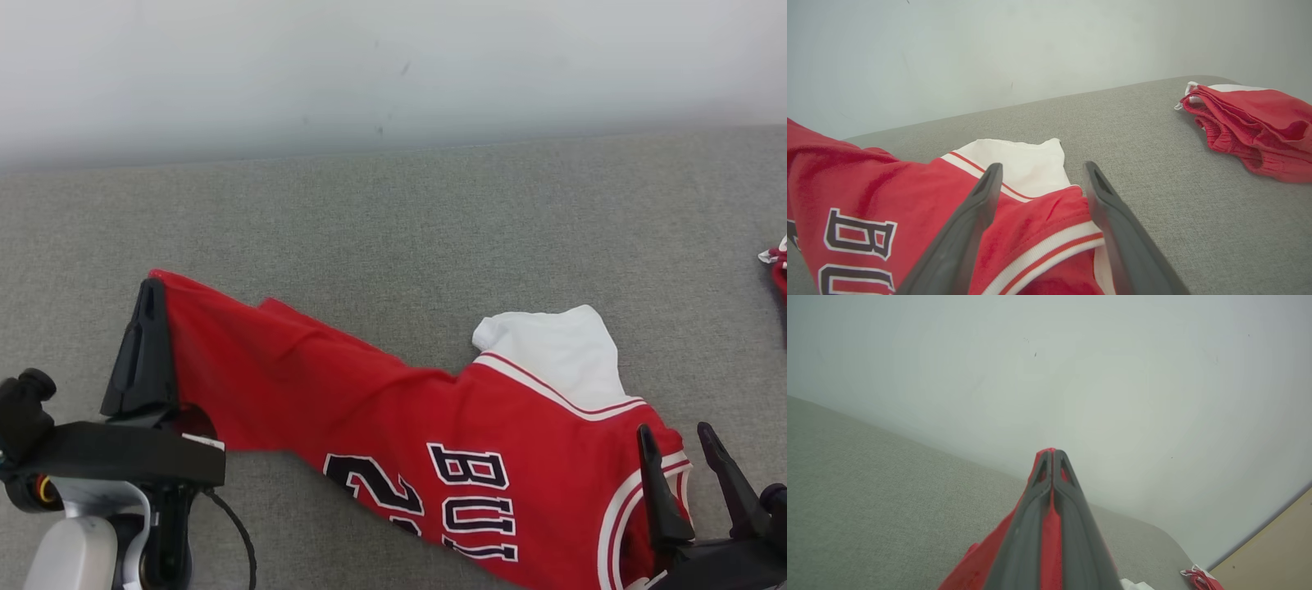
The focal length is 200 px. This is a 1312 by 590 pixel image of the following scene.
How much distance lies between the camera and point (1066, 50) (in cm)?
52.6

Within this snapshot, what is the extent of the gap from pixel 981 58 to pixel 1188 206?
22.50 inches

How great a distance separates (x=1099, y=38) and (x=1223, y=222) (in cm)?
50.3

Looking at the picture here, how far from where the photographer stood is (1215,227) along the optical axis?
162mm

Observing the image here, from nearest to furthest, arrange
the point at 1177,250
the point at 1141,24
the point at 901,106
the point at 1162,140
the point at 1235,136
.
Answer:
the point at 1177,250, the point at 1235,136, the point at 1162,140, the point at 1141,24, the point at 901,106

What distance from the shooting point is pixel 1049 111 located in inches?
14.47

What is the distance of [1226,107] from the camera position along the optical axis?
21.4cm

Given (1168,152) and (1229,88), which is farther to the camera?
(1229,88)

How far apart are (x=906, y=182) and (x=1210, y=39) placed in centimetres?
71.6

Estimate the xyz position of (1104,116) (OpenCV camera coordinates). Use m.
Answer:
(0.083, -0.071, 0.314)

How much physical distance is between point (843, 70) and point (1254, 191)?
92.4cm

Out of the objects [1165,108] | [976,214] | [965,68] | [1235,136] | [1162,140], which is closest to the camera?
[976,214]

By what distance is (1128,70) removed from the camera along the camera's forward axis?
1.808ft

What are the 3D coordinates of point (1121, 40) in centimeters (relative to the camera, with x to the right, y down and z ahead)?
(18.0, -31.1, 51.0)

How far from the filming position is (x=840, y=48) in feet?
1.691

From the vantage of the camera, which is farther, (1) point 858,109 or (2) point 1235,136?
(1) point 858,109

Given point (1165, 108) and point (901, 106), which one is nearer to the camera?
point (1165, 108)

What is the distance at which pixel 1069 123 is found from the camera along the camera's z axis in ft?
1.035

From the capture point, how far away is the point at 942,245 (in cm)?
6.2

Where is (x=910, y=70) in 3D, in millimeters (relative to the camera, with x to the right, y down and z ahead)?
(-396, -260, 553)

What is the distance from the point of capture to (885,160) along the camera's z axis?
19.0 cm

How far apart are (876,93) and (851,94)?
0.087 metres

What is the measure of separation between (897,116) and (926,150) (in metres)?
0.445
